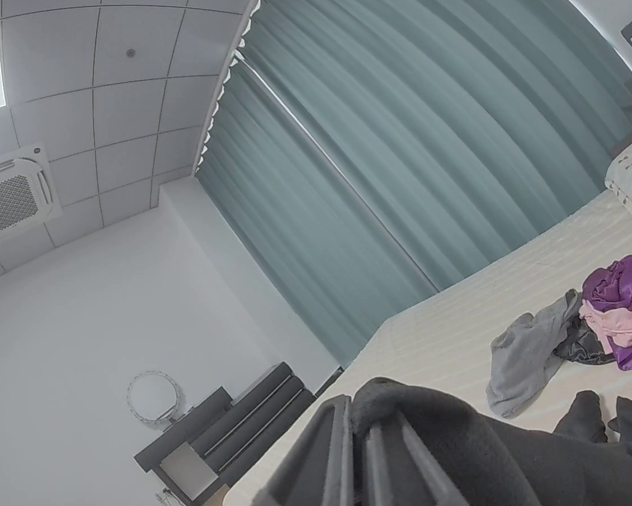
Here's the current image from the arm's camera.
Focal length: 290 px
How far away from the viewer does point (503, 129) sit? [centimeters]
125.7cm
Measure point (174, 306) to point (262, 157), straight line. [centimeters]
182.3cm
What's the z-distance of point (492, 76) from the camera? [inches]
46.4in
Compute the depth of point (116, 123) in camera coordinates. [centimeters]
206.0cm
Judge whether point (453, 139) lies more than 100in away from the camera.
nope
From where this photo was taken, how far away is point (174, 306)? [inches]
117.4in
